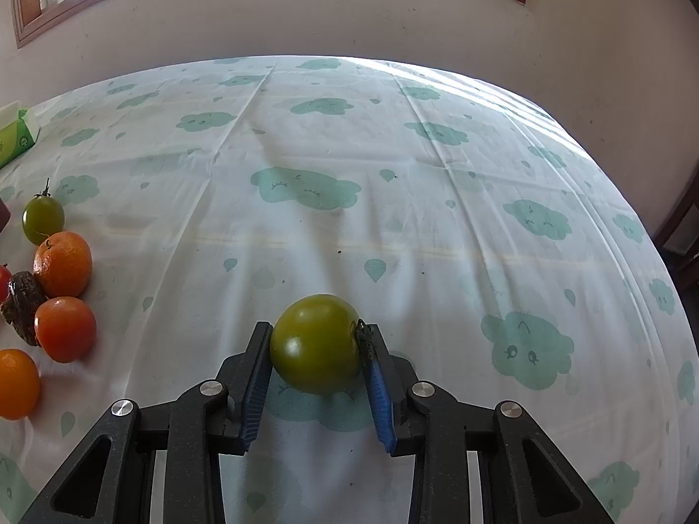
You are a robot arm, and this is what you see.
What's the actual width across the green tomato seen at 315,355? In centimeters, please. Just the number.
3.0
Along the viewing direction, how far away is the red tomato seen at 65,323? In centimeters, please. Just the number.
9.9
